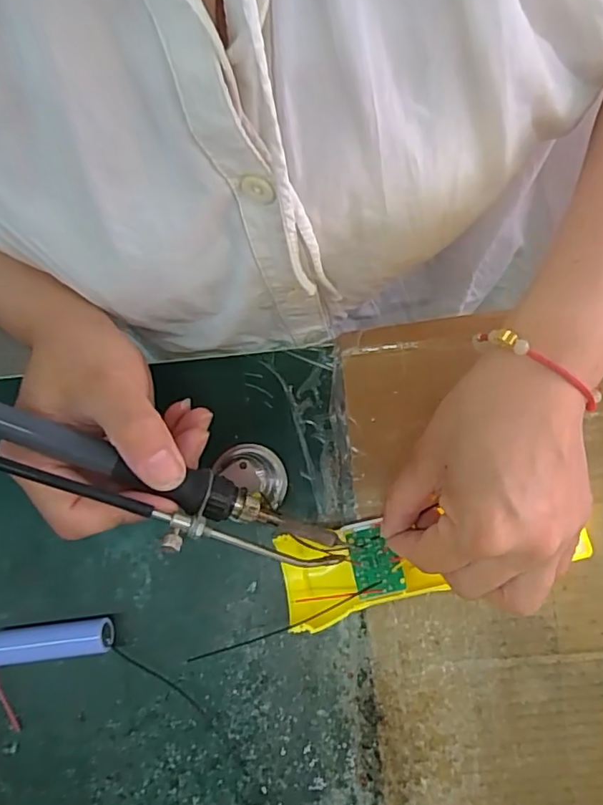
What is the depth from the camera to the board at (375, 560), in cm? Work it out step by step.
Opposite edges: (367, 522), (385, 598)
True size parallel to the image plane ≈ 4.0 cm
Size in pixels = √((385 - 367)² + (598 - 522)²) = 78 px
Focal length ≈ 560 px
Distance from the camera = focal length · true size / size in pixels = 560 · 4.0 / 78 = 28.7 cm
